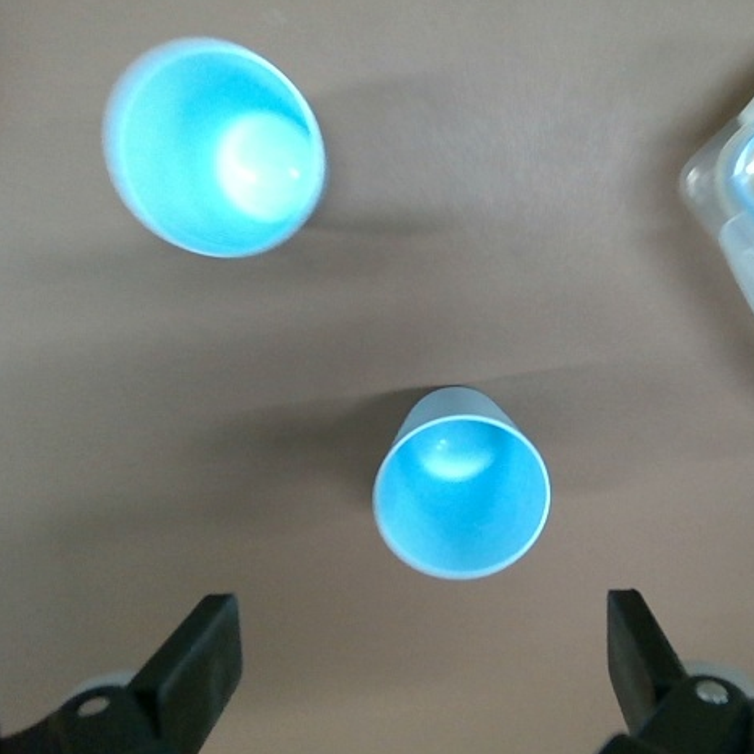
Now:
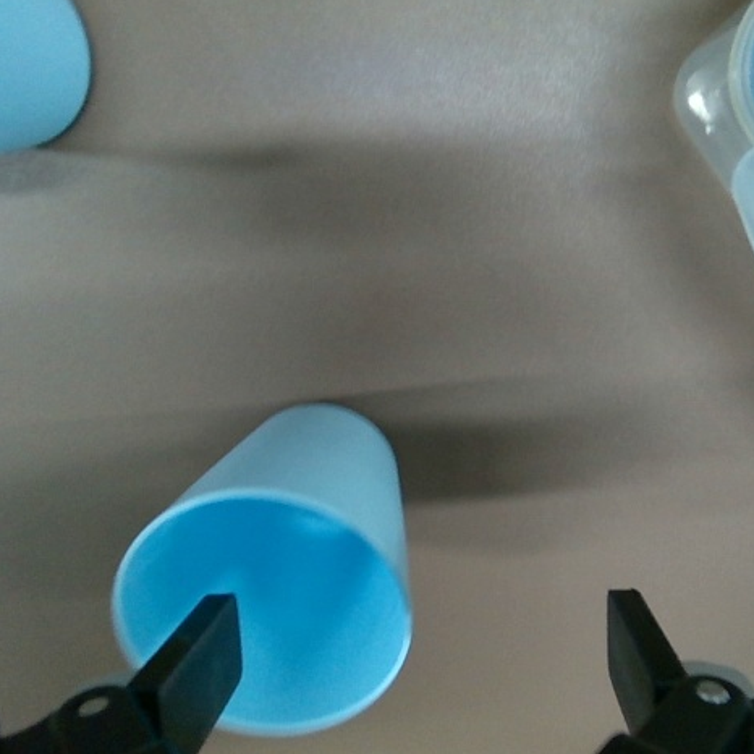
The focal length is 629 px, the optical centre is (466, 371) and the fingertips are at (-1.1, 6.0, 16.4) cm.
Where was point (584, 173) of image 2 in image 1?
[626, 232]
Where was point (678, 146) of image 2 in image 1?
[684, 216]
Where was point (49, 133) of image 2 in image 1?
[305, 219]
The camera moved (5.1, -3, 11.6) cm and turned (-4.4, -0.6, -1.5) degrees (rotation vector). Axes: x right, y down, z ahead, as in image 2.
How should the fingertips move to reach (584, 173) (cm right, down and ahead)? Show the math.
In image 1: (626, 232)
Lens distortion: small
Corrected for the turn = (626, 232) rotated by (4.4, 0.6, 1.5) degrees = (641, 184)
Shift in x = 641 − 584 = 57 px
Pixels from centre = 641 − 466 = 175 px
Depth = (focal length × move right − pixels from centre × move ahead) ÷ shift = (629 × 5.1 − 175 × 11.6) ÷ 57 = (3207.9 − 2030) ÷ 57 = 1177.9 ÷ 57 = 20.7 cm
Right of the camera = (x − centre x) × depth ÷ focal length = (584 − 466) × 20.7 ÷ 629 = 3.9 cm
Down from the camera = (y − centre y) × depth ÷ focal length = (173 − 371) × 20.7 ÷ 629 = -6.5 cm
Offset = (right, down, depth) − fingertips = (3.9, -6.5, 20.7) − (-1.1, 6.0, 16.4) = (5.0, -12.5, 4.3) cm
Would the fingertips close on that exact spot? no
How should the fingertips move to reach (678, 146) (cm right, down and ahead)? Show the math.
In image 1: (684, 216)
Lens distortion: small, but the point shifts too little to triangulate reliably
Estimated depth ≈ 20.7 cm
Right of the camera = (x − centre x) × depth ÷ focal length = (678 − 466) × 20.7 ÷ 629 = 7.0 cm
Down from the camera = (y − centre y) × depth ÷ focal length = (146 − 371) × 20.7 ÷ 629 = -7.4 cm
Offset = (right, down, depth) − fingertips = (7.0, -7.4, 20.7) − (-1.1, 6.0, 16.4) = (8.1, -13.4, 4.3) cm
Would the fingertips close on that exact spot? no
